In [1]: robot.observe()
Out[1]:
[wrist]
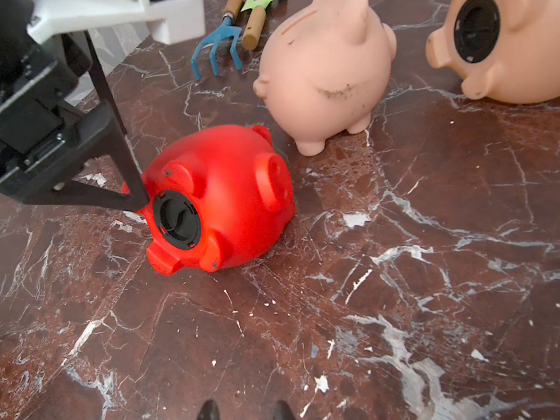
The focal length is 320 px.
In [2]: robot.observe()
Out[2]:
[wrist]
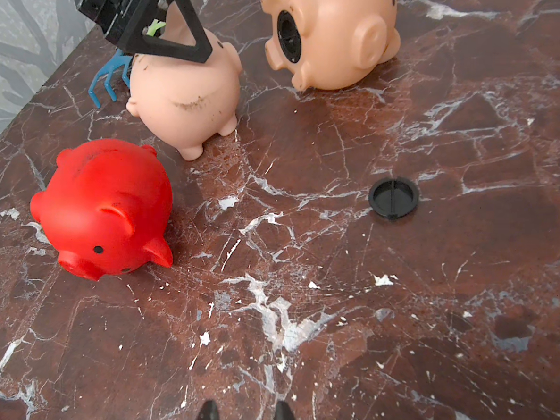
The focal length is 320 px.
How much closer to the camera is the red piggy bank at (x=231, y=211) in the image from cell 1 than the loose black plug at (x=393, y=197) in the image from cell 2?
41 millimetres.
